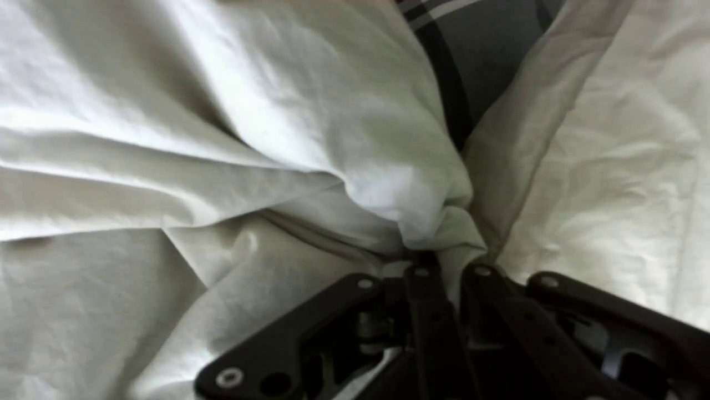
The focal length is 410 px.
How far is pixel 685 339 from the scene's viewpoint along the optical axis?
96mm

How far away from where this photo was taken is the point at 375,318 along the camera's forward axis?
11.9 centimetres

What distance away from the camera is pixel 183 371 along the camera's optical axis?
0.438 feet

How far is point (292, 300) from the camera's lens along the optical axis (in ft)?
0.451

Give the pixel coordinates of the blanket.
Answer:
(383, 139)

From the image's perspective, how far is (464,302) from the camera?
124 millimetres

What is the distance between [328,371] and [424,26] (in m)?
0.173

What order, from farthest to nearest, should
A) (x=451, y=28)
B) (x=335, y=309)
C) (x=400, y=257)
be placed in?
(x=451, y=28)
(x=400, y=257)
(x=335, y=309)

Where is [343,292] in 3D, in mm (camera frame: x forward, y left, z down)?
(114, 4, 25)

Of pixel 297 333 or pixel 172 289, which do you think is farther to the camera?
pixel 172 289

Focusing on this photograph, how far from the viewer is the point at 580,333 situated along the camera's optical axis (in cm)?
11.3

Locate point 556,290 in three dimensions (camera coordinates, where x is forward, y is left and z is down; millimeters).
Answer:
(115, -56, 25)

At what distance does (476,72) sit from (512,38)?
0.036 meters

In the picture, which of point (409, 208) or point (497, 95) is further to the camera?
point (497, 95)

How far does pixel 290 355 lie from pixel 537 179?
11.1cm

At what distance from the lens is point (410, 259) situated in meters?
0.149

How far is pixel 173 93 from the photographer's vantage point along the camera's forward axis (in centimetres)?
11.8
